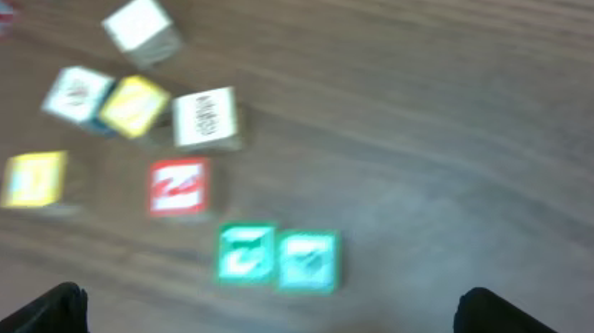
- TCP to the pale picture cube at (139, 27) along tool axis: 22 centimeters
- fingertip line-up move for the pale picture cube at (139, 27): Left: 9 centimeters, then up: 2 centimeters
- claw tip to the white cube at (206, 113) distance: 18 centimeters
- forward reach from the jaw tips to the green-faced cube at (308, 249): 11 centimeters
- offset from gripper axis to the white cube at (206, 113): Left: 4 centimeters, then down: 2 centimeters
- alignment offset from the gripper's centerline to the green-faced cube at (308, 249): Right: 1 centimeter, then down: 7 centimeters
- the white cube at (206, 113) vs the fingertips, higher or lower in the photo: Higher
